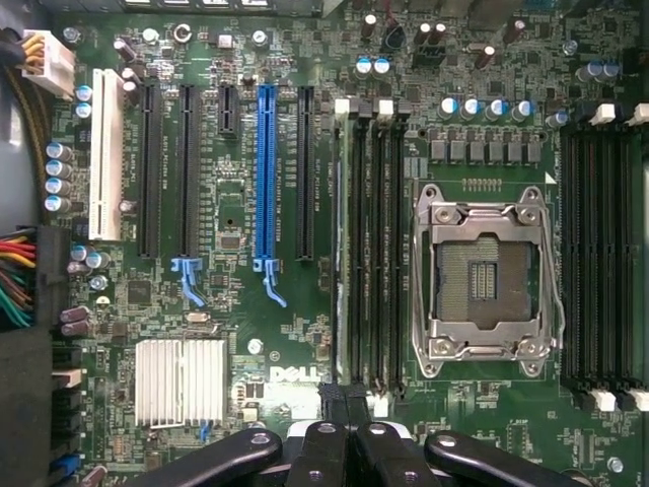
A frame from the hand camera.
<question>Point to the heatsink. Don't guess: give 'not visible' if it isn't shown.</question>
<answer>181,380</answer>
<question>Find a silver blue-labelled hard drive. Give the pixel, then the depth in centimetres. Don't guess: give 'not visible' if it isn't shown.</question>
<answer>not visible</answer>
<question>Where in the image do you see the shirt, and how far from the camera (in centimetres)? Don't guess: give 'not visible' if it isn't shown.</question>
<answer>not visible</answer>
